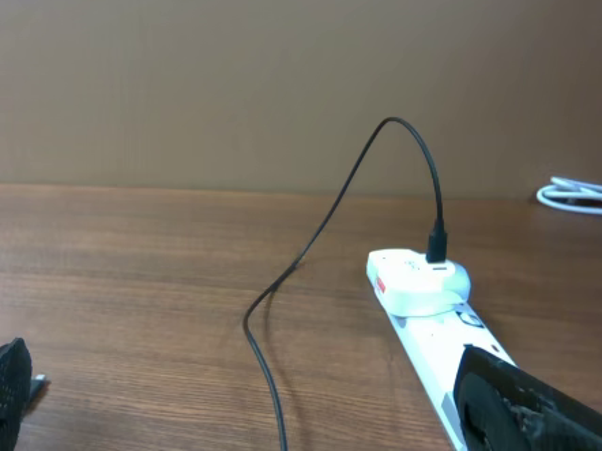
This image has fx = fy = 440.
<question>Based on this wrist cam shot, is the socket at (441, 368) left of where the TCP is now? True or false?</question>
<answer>false</answer>
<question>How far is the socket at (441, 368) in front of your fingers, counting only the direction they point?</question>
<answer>0.156m</answer>
